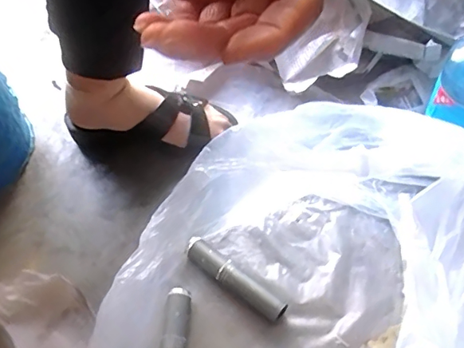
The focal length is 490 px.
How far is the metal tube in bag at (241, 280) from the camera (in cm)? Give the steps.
Edges: (188, 244), (282, 315)
Actual size ~ 13.4 cm
Size in pixels = sqrt((282 - 188)**2 + (315 - 244)**2) = 118 px
Distance from the camera = focal length * actual size / size in pixels = 490 * 13.4 / 118 = 55.6 cm
